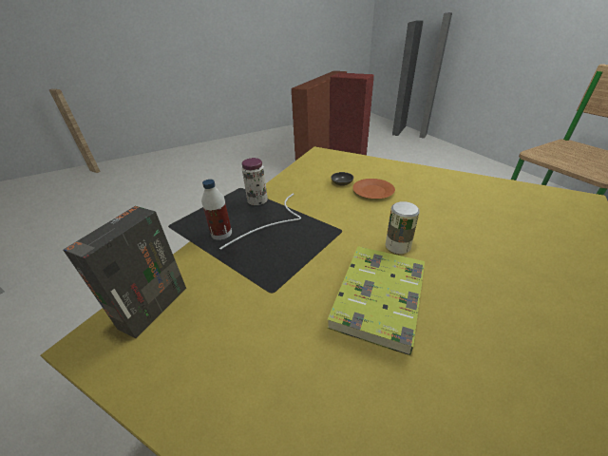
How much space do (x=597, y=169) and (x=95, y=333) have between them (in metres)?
2.079

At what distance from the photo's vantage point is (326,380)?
0.514 meters

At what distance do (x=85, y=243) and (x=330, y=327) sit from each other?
462mm

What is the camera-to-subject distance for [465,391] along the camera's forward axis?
49.1cm

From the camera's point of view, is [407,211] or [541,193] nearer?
[407,211]

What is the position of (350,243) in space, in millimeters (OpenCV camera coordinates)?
(125, 43, 807)

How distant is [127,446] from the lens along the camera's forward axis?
98.3 centimetres

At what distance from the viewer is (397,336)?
0.544m

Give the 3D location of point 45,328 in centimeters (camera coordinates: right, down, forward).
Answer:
(-119.3, 46.2, 137.1)

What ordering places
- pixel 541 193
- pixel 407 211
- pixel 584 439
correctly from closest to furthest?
pixel 584 439, pixel 407 211, pixel 541 193

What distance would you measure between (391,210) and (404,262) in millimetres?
127

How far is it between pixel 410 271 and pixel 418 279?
0.092ft

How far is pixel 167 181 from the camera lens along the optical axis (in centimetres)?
251.5

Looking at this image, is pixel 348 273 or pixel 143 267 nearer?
pixel 143 267

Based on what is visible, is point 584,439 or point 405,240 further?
point 405,240

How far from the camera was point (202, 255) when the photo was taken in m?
0.792

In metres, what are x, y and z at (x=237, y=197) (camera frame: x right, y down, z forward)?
(-0.231, -0.107, 1.028)

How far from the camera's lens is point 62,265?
1714 millimetres

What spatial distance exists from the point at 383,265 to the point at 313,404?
0.335 meters

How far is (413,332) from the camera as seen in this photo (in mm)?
549

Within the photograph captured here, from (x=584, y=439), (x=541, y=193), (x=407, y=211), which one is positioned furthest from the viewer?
(x=541, y=193)

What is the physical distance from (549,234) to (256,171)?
83.9 cm

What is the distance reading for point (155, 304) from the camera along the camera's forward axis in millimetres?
620
